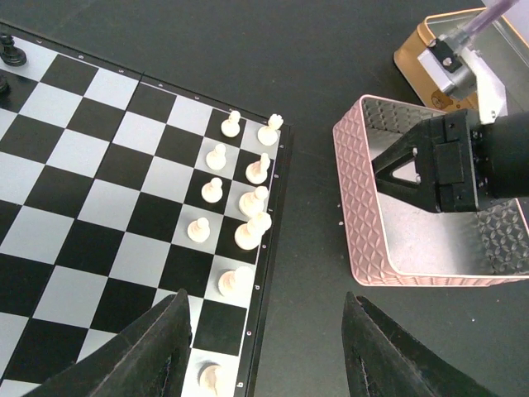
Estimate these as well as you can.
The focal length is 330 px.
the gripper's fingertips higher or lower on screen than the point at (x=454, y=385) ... Higher
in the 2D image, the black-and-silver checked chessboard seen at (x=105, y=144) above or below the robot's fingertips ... Above
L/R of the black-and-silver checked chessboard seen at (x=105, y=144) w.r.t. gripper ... Left
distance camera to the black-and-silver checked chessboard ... 23.9 cm
